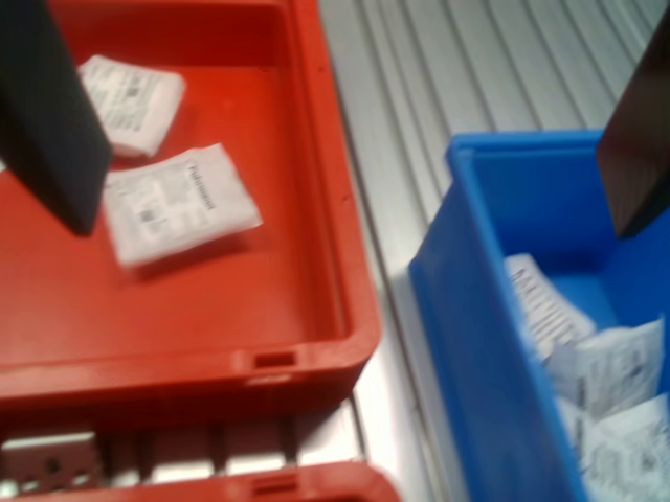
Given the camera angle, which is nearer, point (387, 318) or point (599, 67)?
point (387, 318)

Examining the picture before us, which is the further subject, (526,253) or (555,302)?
(526,253)

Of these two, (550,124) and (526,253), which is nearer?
(526,253)

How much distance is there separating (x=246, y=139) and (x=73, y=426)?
233 millimetres

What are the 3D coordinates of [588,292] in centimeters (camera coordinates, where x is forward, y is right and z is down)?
(44.3, 17.4, 3.3)

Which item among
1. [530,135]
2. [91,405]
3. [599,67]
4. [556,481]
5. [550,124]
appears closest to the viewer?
[556,481]

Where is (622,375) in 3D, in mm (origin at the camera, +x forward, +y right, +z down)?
(364, 162, 75)

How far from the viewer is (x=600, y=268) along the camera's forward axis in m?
0.45

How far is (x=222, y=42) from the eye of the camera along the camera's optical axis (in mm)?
480

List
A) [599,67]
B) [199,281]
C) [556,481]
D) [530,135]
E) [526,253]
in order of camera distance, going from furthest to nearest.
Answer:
[599,67]
[526,253]
[199,281]
[530,135]
[556,481]

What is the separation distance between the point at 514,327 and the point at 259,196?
217mm

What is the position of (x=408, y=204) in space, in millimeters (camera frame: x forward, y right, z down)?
(461, 53, -29)

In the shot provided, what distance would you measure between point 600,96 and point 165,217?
0.38 m

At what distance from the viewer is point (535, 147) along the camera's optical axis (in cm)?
34.0

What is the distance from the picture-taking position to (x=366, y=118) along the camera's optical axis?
19.55 inches

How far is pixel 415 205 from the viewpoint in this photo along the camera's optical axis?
1.514 feet

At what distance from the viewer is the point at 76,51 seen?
46.8cm

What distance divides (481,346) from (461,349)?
0.03 m

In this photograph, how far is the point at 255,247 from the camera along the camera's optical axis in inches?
16.68

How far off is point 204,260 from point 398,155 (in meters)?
0.17

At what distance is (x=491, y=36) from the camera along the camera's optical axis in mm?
565

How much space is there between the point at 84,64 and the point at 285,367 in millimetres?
273

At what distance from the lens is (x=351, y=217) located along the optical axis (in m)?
0.35
